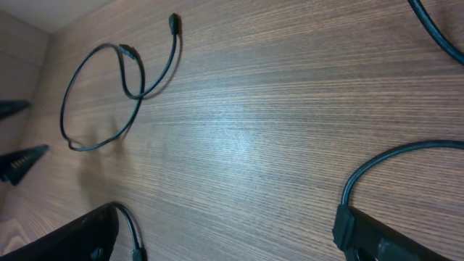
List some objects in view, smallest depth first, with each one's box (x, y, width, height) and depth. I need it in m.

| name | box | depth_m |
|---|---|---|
| black cable | [408, 0, 56, 65] | 0.172 |
| black cable | [341, 140, 123, 65] | 0.181 |
| black cable | [59, 14, 121, 138] | 0.367 |

